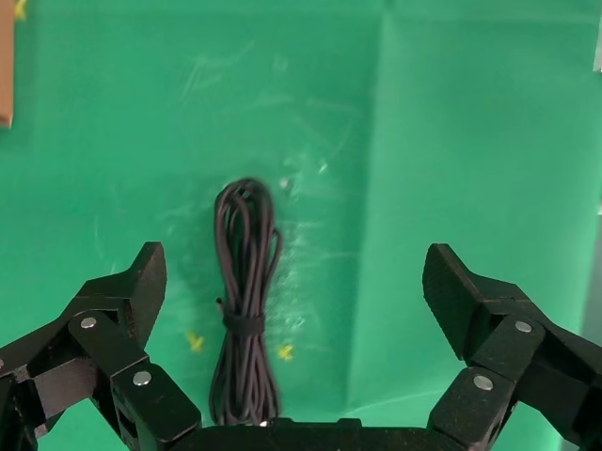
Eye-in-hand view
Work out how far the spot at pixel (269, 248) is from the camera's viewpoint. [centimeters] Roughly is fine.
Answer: 28 cm
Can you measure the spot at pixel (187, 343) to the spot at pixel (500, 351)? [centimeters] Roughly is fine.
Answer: 24 cm
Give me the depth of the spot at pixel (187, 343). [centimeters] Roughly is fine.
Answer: 29 cm
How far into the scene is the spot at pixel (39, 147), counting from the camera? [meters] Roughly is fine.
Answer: 0.27 m
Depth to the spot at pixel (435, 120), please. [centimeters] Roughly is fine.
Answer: 28 cm
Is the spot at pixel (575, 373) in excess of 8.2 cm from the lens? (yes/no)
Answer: yes
